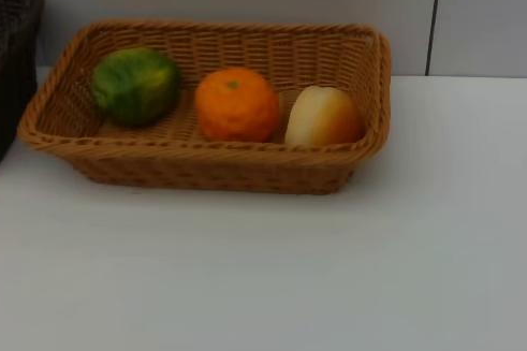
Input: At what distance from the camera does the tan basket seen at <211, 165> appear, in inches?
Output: 20
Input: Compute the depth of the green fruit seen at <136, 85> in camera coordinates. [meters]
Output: 0.56
